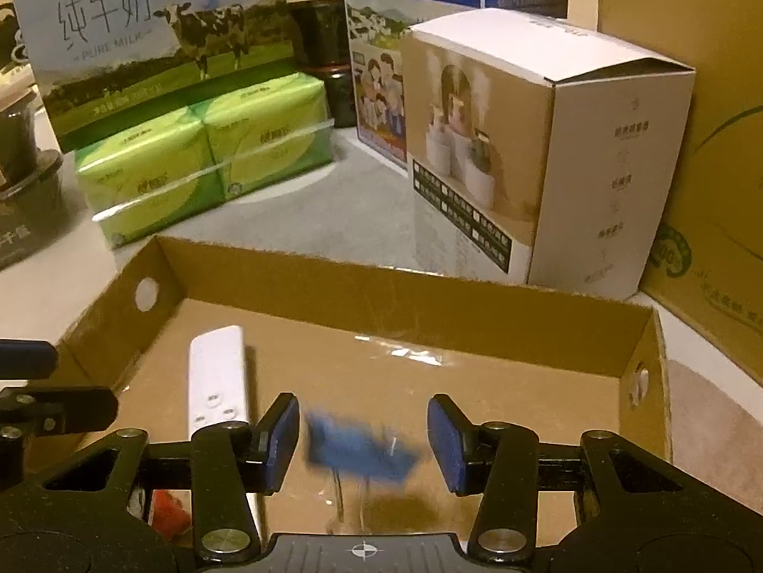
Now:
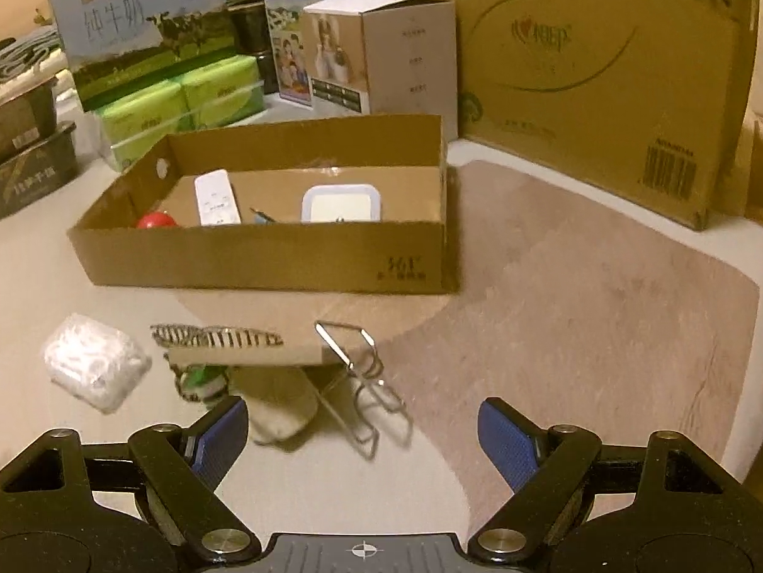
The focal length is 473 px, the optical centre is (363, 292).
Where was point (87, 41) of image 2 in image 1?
[63, 48]
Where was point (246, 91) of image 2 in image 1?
[306, 134]
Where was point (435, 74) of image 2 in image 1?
[640, 202]
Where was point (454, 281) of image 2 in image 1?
out of view
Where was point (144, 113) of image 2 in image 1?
[142, 167]
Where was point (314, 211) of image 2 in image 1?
out of view
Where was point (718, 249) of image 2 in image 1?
out of view
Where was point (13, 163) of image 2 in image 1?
out of view
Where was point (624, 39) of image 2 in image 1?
out of view
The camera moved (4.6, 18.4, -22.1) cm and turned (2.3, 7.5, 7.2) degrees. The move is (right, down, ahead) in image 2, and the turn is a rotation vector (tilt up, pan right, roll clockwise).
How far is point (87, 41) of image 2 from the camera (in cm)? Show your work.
Same point in image 1: (63, 48)
Lens distortion: too large to triangulate
Estimated depth ≈ 52.3 cm
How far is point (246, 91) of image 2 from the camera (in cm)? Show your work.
Same point in image 1: (306, 134)
Lens distortion: too large to triangulate
Estimated depth ≈ 67.6 cm
